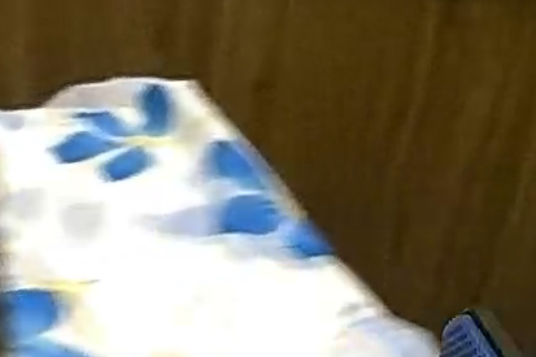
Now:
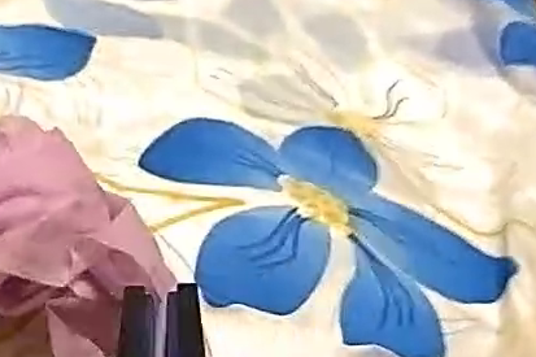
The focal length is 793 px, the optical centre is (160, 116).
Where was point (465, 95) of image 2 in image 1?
[173, 260]
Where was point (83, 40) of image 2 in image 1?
out of view
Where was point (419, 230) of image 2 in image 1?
out of view
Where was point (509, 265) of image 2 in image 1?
out of view
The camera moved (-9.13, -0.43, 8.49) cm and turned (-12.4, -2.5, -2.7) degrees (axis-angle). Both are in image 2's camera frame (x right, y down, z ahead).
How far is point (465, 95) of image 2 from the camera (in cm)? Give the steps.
Same point in image 1: (173, 260)
Lens distortion: too large to triangulate
Depth ≈ 27.3 cm
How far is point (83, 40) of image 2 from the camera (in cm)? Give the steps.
Same point in image 1: out of view, so can't triangulate
Depth ≈ 25.7 cm
